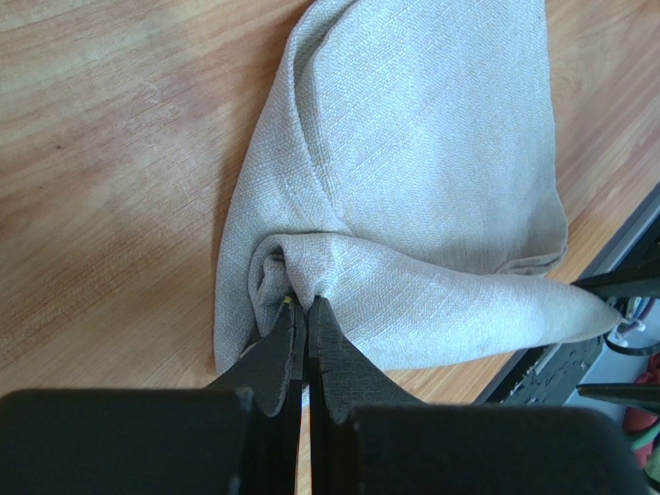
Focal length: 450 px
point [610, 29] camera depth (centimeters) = 26.4
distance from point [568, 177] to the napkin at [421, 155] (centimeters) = 16.1
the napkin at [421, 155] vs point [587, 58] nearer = napkin at [421, 155]
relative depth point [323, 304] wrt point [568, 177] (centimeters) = -15.8
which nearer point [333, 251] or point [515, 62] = point [333, 251]
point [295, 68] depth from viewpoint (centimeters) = 13.3
